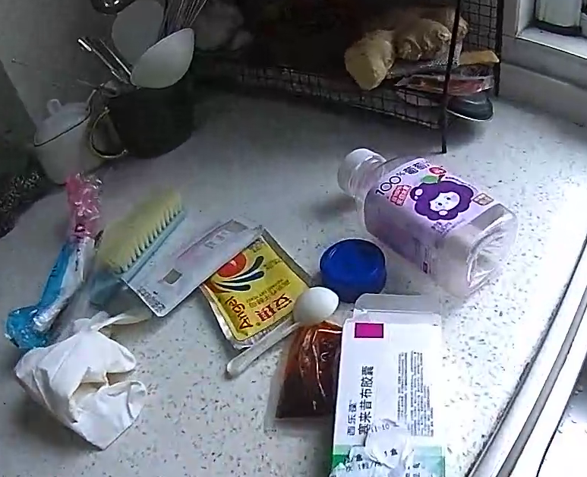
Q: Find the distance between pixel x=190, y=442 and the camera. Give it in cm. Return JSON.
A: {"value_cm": 25.0}
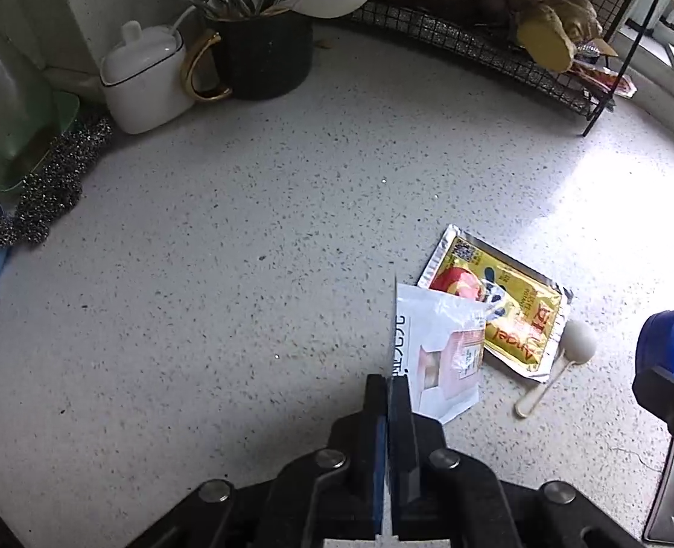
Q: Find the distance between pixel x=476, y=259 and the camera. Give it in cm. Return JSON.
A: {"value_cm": 22.2}
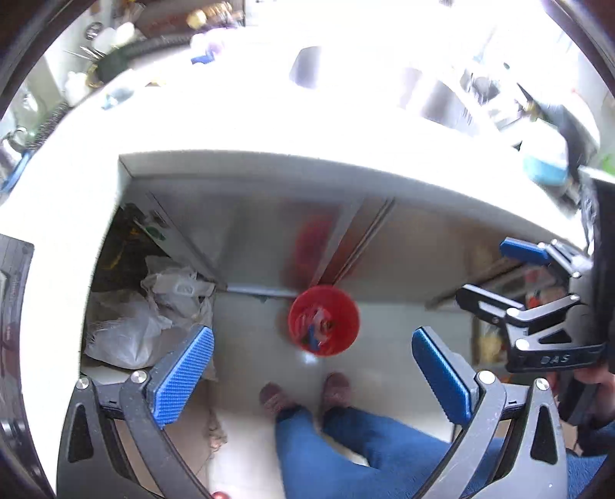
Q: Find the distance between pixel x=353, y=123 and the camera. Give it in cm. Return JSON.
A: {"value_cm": 23.1}
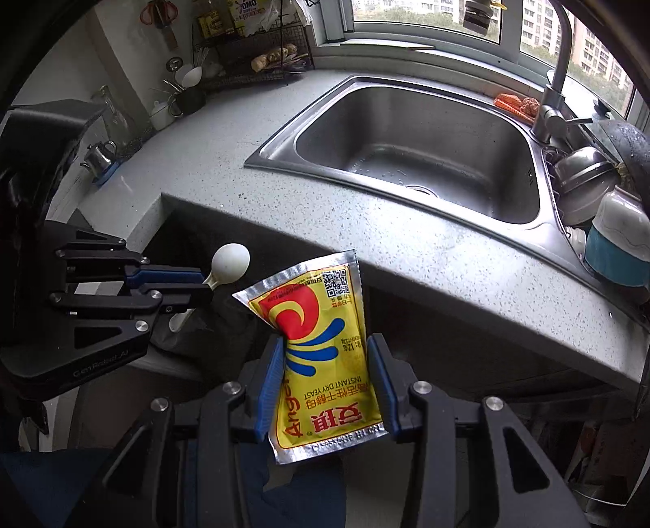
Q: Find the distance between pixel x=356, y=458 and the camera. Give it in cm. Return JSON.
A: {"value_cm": 73.7}
